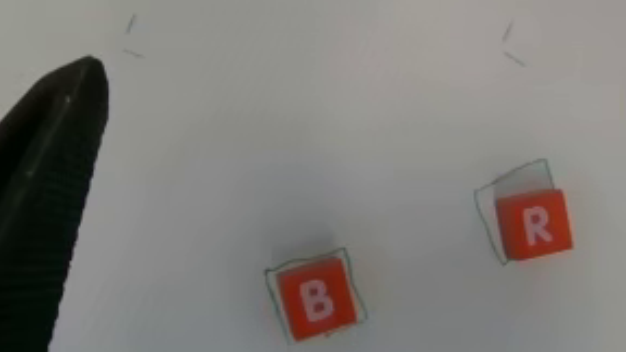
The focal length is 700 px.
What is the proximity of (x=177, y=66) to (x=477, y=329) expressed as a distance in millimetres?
192

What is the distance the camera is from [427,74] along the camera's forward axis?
1.124ft

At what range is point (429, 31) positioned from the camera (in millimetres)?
342

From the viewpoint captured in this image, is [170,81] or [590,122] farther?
[590,122]

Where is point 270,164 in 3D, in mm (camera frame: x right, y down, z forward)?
(-20, -6, 330)

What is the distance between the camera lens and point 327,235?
13.21 inches

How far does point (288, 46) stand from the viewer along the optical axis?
33.0 cm

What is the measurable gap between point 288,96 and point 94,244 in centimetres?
11.0

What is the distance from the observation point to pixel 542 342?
0.356 meters

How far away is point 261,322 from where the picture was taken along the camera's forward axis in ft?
1.084

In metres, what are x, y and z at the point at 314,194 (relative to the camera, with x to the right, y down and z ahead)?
(0.001, 0.008, 0.334)

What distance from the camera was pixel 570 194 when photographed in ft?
1.174

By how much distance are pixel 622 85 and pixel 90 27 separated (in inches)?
10.55

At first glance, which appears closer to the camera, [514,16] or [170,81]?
[170,81]

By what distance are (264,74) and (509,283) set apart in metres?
0.158

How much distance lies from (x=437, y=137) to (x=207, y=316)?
13.8 cm

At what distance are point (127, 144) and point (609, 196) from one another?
242mm

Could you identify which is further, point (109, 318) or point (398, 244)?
point (398, 244)

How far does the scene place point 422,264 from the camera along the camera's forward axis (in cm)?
34.4

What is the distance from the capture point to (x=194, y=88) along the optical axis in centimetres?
32.3

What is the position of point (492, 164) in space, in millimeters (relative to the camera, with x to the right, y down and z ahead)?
(89, -6, 350)
